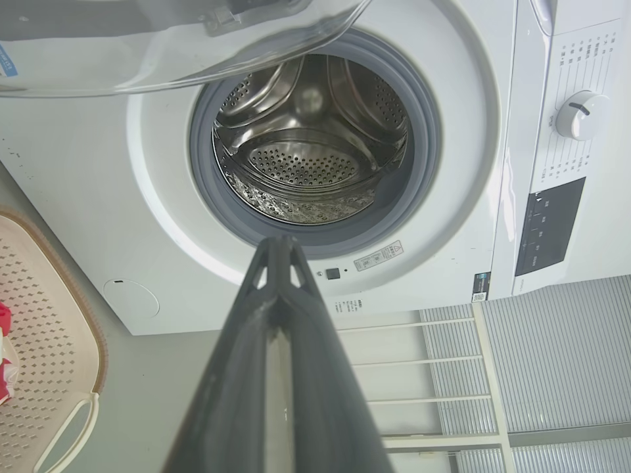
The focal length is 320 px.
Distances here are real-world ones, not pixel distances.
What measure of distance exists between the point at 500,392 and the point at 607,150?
1791mm

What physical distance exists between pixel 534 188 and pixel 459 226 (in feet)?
0.35

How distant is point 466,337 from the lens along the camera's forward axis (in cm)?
187.5

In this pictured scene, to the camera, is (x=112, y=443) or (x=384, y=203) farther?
(x=112, y=443)

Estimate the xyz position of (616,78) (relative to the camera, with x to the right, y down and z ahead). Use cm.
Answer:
(35.3, -18.5, 38.6)

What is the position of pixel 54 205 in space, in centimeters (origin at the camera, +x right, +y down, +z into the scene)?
(-41.9, -5.0, 47.6)

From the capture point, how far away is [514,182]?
1.494 feet

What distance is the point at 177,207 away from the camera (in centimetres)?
49.0

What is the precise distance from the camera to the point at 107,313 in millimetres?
640

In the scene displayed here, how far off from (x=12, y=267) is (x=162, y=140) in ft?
0.84

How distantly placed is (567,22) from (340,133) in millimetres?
510

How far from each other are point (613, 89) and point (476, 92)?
164 mm

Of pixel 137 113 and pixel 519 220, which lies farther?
pixel 519 220

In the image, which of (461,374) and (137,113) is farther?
(461,374)

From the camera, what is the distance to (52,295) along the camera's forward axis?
404 mm

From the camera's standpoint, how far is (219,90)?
1.298 ft

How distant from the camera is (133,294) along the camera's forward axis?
589mm

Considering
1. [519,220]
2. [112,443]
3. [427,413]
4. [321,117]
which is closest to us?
[519,220]

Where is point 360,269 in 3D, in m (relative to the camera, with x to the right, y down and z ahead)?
(0.075, 0.055, 0.565)

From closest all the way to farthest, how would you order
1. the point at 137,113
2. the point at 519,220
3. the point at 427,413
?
the point at 137,113, the point at 519,220, the point at 427,413

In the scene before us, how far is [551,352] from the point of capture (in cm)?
174.8

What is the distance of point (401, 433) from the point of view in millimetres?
1828

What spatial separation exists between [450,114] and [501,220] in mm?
179
